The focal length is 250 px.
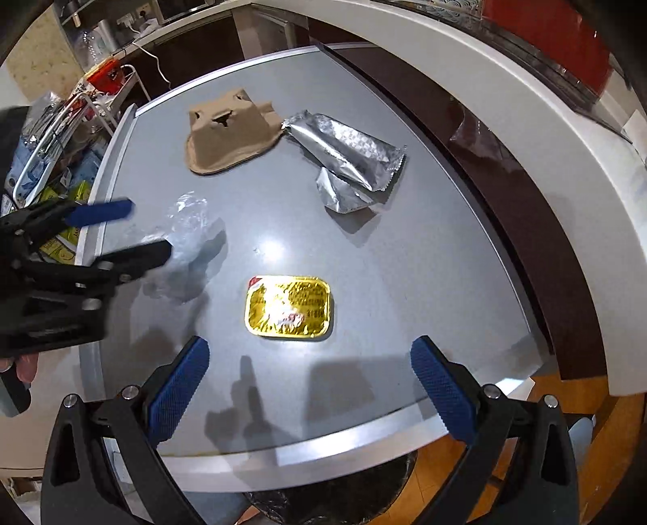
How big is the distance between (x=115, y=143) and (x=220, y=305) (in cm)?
33.2

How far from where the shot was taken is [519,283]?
5.53 inches

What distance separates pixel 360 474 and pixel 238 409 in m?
0.086

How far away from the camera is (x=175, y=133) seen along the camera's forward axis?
0.249m

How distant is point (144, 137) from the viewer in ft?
0.861

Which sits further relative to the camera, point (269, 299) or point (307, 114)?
point (307, 114)

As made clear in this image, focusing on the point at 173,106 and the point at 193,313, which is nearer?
the point at 193,313

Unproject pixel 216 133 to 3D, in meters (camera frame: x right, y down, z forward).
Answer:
(-0.086, -0.125, 0.189)

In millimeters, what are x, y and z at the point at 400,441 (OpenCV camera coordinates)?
(52, 99, 114)

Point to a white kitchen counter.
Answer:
(526, 133)

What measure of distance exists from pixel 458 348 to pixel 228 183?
220mm

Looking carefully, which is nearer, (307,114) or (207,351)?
(207,351)

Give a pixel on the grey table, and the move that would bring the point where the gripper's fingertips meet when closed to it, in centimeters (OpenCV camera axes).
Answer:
[404,263], offset (6.2, -4.3, 3.0)

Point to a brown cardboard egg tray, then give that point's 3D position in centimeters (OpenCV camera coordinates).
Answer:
(231, 135), at (-7.4, -12.5, 19.6)

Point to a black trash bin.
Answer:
[336, 501]

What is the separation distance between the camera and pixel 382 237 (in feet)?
0.549

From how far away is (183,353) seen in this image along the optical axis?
0.088m

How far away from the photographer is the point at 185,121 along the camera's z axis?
0.257 meters

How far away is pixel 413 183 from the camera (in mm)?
182

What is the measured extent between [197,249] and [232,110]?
0.426 feet

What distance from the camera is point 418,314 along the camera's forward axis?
0.478ft

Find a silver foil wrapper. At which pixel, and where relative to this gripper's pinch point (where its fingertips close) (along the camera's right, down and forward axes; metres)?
(344, 156), offset (0.024, -0.126, 0.046)

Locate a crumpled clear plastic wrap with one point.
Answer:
(186, 226)
